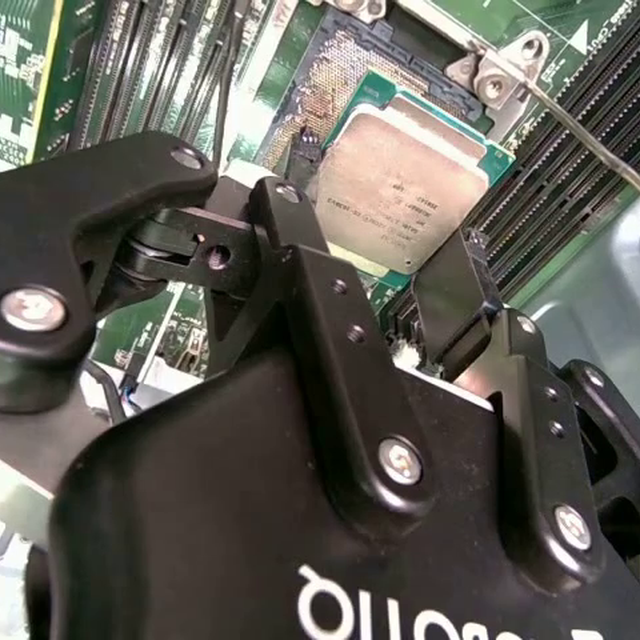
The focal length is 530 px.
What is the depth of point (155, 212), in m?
0.10
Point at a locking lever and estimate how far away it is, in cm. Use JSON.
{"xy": [592, 139], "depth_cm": 11.6}
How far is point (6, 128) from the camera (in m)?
0.16
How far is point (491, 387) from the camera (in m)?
0.11
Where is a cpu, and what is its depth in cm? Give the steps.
Position in the image: (403, 188)
Endpoints: (353, 253), (443, 111)
Size in pixels = √((443 − 353)² + (253 − 111)²) = 168 px
Real size ≈ 4.7 cm
Depth = focal length × real size / size in pixels = 530 × 4.7 / 168 = 14.8 cm
